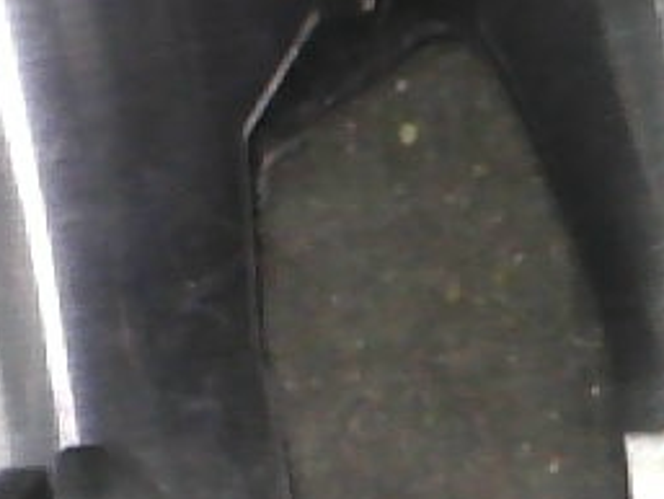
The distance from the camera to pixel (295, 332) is 13.2 cm.
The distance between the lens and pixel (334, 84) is 12.9 cm.
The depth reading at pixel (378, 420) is 13.3 cm.
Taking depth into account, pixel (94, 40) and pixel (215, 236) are 2.4 cm apart.
